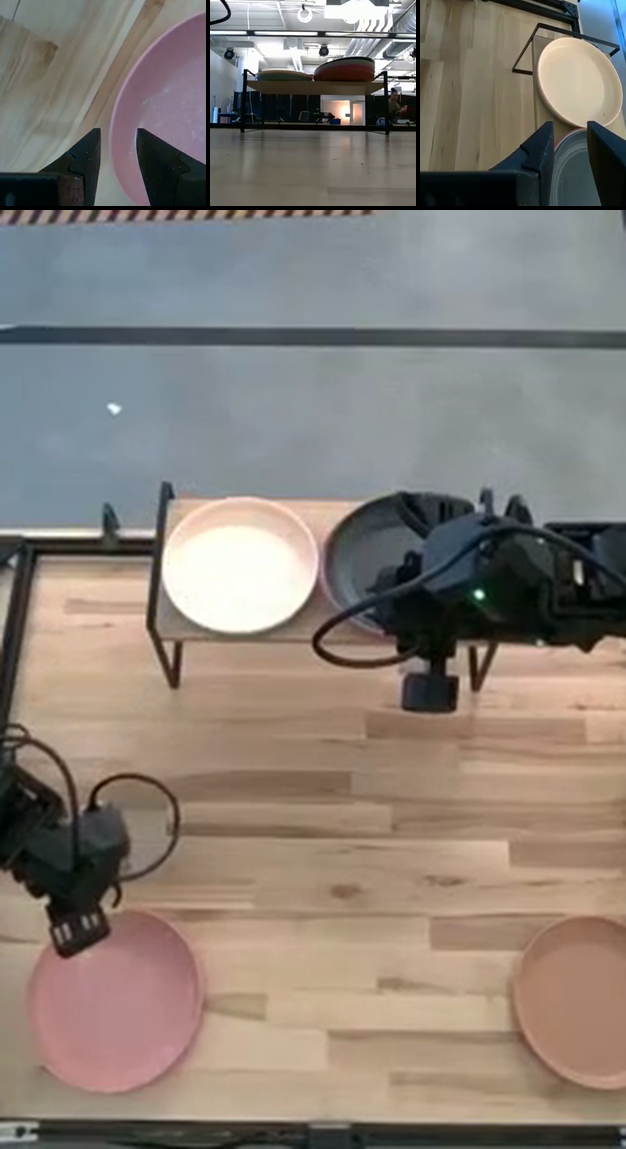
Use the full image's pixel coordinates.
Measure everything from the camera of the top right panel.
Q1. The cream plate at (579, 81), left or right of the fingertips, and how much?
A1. 1.7 in to the right

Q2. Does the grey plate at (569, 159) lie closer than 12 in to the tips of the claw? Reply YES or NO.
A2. YES

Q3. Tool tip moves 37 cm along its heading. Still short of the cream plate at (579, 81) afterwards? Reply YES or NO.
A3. NO

